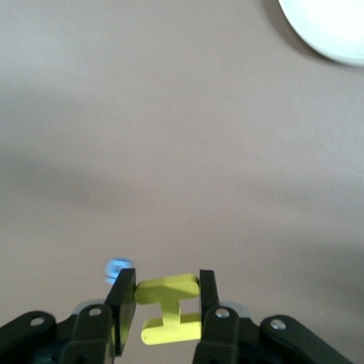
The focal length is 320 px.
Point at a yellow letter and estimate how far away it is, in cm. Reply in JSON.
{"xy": [168, 305], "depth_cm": 14.2}
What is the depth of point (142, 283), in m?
0.148
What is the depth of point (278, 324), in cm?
10.8
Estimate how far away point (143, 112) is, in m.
0.354
